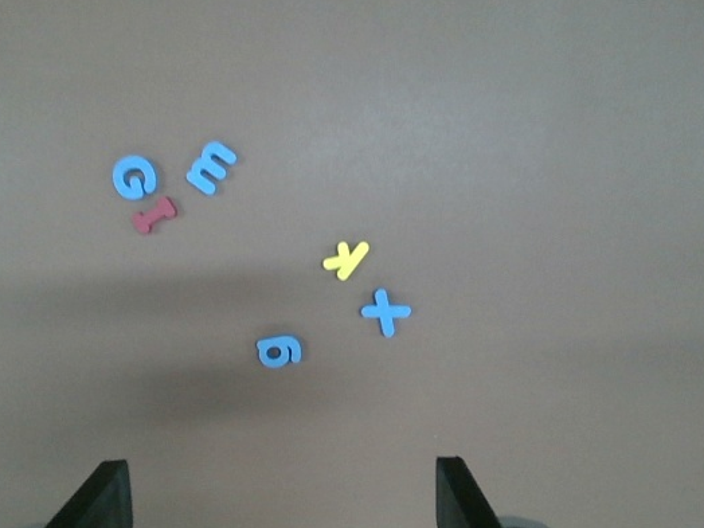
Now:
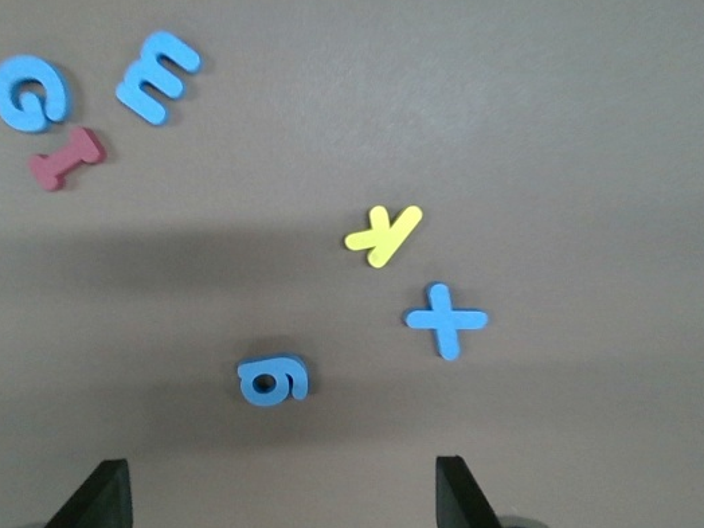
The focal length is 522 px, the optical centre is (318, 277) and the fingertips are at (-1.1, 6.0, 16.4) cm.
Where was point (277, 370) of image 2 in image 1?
[282, 344]
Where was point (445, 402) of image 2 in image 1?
[387, 365]
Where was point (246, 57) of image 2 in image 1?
[263, 155]
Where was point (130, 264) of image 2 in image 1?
[190, 280]
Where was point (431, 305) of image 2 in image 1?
[376, 302]
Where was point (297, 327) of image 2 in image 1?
[293, 318]
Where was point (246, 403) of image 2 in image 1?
[262, 366]
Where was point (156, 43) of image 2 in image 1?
[211, 148]
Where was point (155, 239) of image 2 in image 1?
[206, 264]
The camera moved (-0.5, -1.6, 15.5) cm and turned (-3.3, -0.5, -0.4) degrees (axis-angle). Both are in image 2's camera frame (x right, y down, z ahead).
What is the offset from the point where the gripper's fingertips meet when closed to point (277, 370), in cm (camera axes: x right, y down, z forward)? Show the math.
In image 1: (282, 344)
Lens distortion: small
With the camera's turn undone = (282, 344) rotated by (3.3, 0.5, 0.4) degrees = (286, 313)
Shift in y = 313 - 370 = -57 px
Pixels from centre = 313 - 277 = 36 px
Depth = (focal length * move down - pixels from centre * move ahead) / shift = (522 * (-1.6) - 36 * 15.5) / (-57) = (-835.2 - 558) / (-57) = -1393.2 / (-57) = 24.4 cm
Right of the camera = (x - centre x) * depth / focal length = (277 - 318) * 24.4 / 522 = -1.9 cm
Down from the camera = (y - centre y) * depth / focal length = (370 - 277) * 24.4 / 522 = 4.3 cm
Offset = (right, down, depth) - fingertips = (-1.9, 4.3, 24.4) - (-1.1, 6.0, 16.4) = (-0.8, -1.7, 8.0) cm
Between the fingers? no
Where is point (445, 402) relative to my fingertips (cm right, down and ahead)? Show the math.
In image 1: (387, 365)
Lens distortion: small
With the camera's turn undone = (387, 365) rotated by (3.3, 0.5, 0.4) degrees = (391, 335)
Shift in y = 335 - 402 = -67 px
Pixels from centre = 335 - 277 = 58 px
Depth = (focal length * move down - pixels from centre * move ahead) / shift = (522 * (-1.6) - 58 * 15.5) / (-67) = (-835.2 - 899) / (-67) = -1734.2 / (-67) = 25.9 cm
Right of the camera = (x - centre x) * depth / focal length = (445 - 318) * 25.9 / 522 = 6.3 cm
Down from the camera = (y - centre y) * depth / focal length = (402 - 277) * 25.9 / 522 = 6.2 cm
Offset = (right, down, depth) - fingertips = (6.3, 6.2, 25.9) - (-1.1, 6.0, 16.4) = (7.4, 0.2, 9.5) cm
Between the fingers? no
